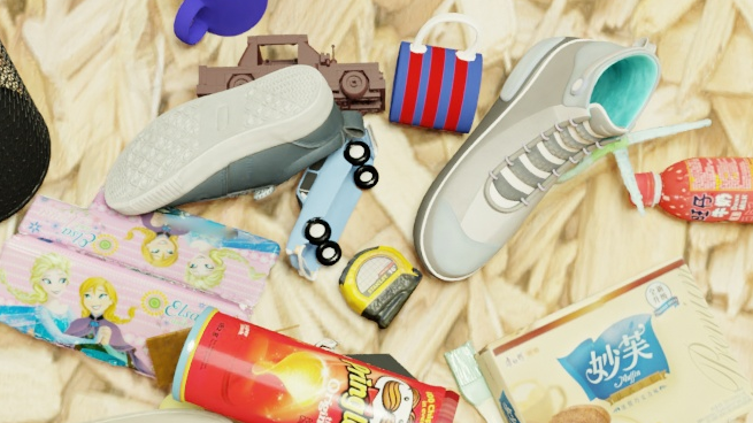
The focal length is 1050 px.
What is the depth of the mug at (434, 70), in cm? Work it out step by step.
Opposite edges: (449, 12), (449, 133)
Real size across the view: about 11.1 cm
Size in the image = 133 - 12 = 121 px
Distance from the camera = focal length * real size / size in the image = 1050 * 11.1 / 121 = 96.3 cm
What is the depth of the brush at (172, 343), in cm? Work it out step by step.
Opposite edges: (155, 385), (295, 324)
Real size across the view: about 13.0 cm
Size in the image = sqrt((295 - 155)^2 + (385 - 324)^2) = 153 px
Distance from the camera = focal length * real size / size in the image = 1050 * 13.0 / 153 = 89.2 cm
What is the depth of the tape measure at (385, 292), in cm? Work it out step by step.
Opposite edges: (399, 251), (355, 312)
Real size across the view: about 6.8 cm
Size in the image = sqrt((399 - 355)^2 + (312 - 251)^2) = 75 px
Distance from the camera = focal length * real size / size in the image = 1050 * 6.8 / 75 = 95.2 cm
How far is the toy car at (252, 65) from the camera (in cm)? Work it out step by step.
Opposite edges: (199, 66), (387, 85)
Real size across the view: about 17.4 cm
Size in the image = sqrt((387 - 199)^2 + (85 - 66)^2) = 189 px
Distance from the camera = focal length * real size / size in the image = 1050 * 17.4 / 189 = 96.7 cm
